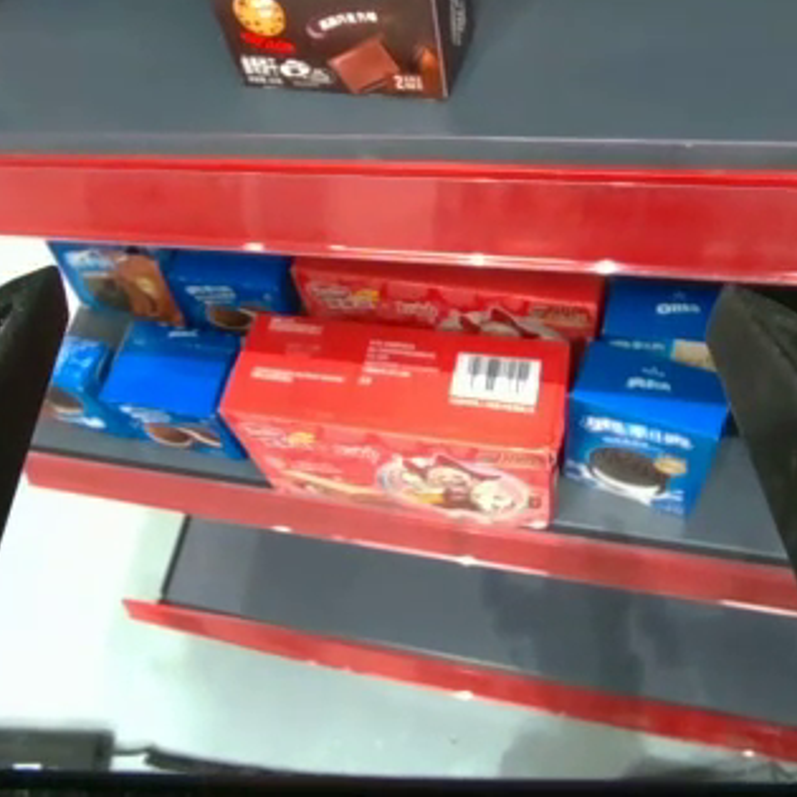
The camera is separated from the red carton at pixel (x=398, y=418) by 567 mm.
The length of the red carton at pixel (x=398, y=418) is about 237 mm.
